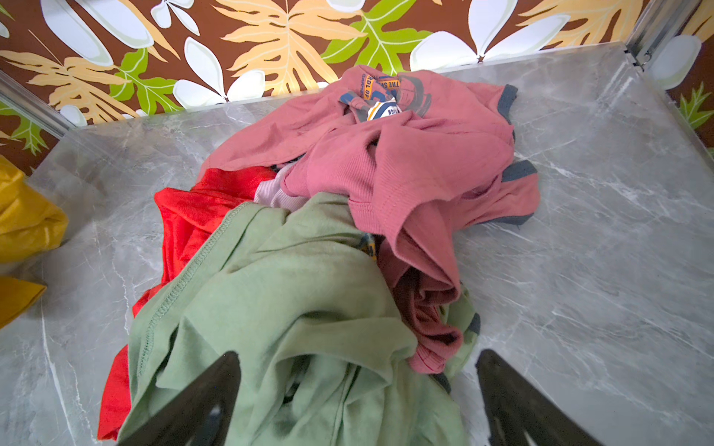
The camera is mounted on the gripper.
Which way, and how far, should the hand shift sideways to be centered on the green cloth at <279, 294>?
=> Looks like 41 millimetres left.
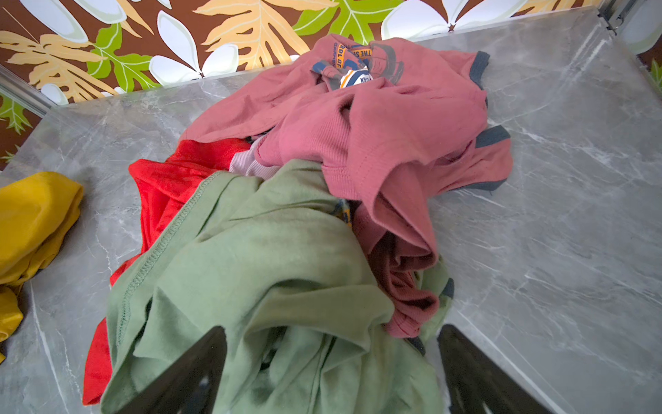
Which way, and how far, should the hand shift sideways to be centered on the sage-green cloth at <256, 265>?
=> Looks like 38 millimetres left.
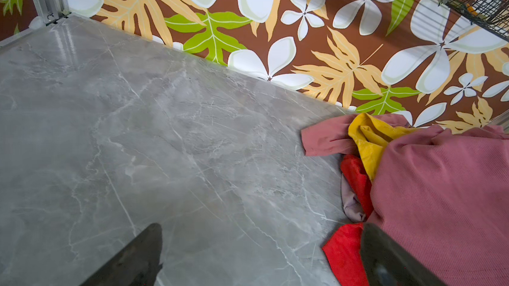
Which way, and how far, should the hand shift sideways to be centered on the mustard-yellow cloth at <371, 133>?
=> Looks like 223 millimetres right.
